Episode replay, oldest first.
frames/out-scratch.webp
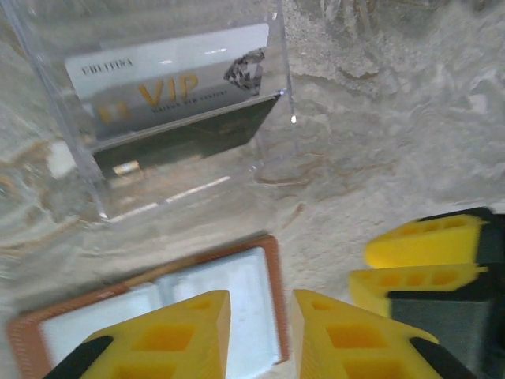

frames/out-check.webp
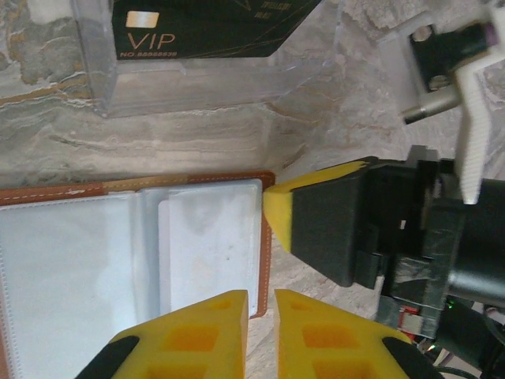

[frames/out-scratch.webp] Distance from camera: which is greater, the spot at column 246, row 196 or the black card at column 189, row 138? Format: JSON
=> {"result": "spot at column 246, row 196"}
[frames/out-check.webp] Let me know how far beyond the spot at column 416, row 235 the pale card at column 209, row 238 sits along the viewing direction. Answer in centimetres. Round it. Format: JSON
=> {"result_cm": 4}
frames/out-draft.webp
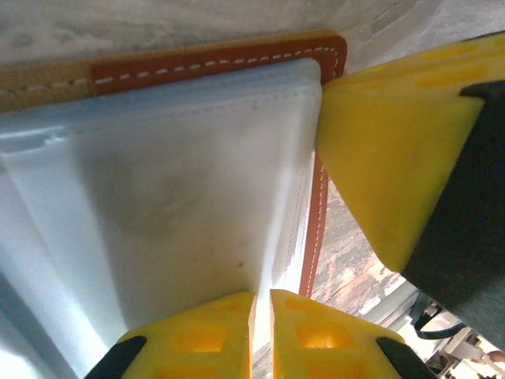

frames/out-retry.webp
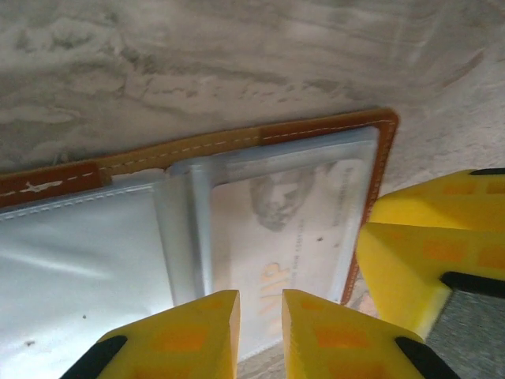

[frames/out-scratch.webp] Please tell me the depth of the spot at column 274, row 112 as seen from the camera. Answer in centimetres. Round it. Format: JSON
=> {"result_cm": 21}
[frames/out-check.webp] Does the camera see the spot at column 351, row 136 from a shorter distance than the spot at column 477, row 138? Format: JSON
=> {"result": false}
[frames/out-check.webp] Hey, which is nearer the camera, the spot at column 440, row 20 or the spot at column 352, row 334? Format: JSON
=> {"result": "spot at column 352, row 334"}
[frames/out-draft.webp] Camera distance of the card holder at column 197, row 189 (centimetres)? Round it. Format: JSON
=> {"result_cm": 6}
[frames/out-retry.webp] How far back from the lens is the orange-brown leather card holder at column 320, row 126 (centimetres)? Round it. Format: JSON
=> {"result_cm": 10}
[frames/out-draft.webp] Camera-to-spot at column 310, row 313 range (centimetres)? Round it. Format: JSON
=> {"result_cm": 7}
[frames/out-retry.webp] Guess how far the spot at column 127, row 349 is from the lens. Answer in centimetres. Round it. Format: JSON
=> {"result_cm": 6}
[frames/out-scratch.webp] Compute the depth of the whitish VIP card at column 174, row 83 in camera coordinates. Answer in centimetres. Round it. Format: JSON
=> {"result_cm": 14}
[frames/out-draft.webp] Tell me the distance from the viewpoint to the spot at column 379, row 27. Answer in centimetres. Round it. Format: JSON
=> {"result_cm": 8}
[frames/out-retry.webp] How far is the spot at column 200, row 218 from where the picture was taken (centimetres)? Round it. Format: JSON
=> {"result_cm": 9}
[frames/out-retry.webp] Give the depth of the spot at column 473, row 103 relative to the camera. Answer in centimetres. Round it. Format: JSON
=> {"result_cm": 14}
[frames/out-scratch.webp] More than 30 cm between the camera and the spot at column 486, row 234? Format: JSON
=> {"result": false}
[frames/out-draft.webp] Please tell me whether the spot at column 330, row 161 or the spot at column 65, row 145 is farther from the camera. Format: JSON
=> {"result": "spot at column 330, row 161"}
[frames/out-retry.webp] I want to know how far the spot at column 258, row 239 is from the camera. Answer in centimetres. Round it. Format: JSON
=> {"result_cm": 10}
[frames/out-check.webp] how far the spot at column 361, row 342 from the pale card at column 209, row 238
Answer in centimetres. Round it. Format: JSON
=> {"result_cm": 12}
